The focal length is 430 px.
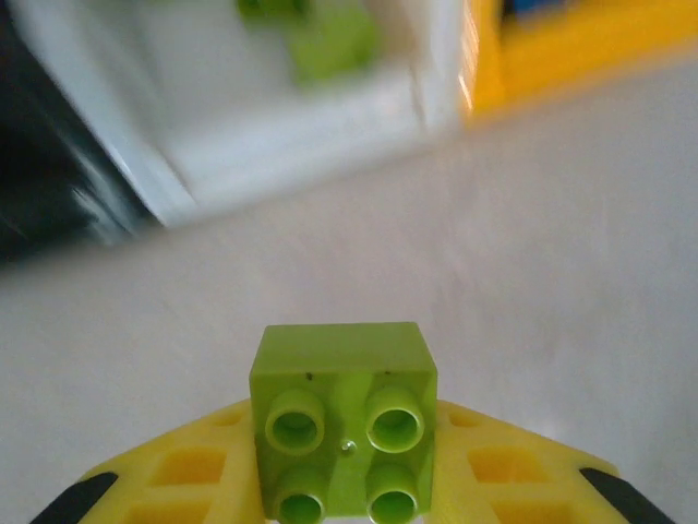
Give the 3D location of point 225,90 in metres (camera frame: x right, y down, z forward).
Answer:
(-0.052, -0.077, 0.189)

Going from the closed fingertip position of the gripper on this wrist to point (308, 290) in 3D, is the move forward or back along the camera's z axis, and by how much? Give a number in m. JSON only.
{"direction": "forward", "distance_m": 0.100}

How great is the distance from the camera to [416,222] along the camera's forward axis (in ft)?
0.642

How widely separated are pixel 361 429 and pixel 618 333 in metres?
0.181

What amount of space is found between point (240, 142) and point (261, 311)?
3.00 inches

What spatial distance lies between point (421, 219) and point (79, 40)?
0.141m

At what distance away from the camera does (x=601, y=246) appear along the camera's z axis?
20.1 centimetres

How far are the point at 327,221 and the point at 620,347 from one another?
0.493ft

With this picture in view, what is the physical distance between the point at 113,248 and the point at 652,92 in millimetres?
261

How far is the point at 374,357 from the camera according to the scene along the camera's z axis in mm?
74

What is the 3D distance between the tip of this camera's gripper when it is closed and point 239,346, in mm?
108

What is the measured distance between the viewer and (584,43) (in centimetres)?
16.1

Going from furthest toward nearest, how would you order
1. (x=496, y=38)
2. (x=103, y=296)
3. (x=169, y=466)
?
1. (x=103, y=296)
2. (x=496, y=38)
3. (x=169, y=466)

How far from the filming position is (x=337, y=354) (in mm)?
76

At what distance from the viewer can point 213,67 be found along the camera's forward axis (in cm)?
18.9

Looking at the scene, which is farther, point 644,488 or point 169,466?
point 644,488

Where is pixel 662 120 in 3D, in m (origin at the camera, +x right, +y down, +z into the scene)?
(0.153, -0.068, 0.203)

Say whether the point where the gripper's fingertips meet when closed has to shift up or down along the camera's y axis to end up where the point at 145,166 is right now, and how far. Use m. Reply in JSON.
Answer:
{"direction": "up", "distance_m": 0.068}

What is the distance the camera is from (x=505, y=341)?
198 mm

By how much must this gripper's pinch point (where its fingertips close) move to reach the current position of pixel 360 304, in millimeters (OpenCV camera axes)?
(7, -17, 101)

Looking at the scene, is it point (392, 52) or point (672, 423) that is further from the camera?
point (672, 423)

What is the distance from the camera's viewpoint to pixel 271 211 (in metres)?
0.192

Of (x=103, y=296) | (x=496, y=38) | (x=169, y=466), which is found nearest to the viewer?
(x=169, y=466)

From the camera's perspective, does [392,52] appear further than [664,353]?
No

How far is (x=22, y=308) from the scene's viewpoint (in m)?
0.185

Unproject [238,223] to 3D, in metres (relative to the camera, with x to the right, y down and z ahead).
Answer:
(-0.047, -0.018, 0.191)

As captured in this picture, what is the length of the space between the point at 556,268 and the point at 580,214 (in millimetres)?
28
